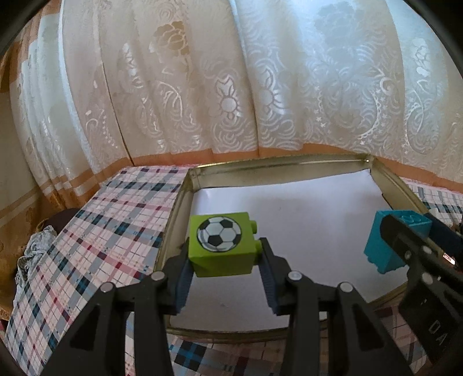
The green football block measures 0.043m across.
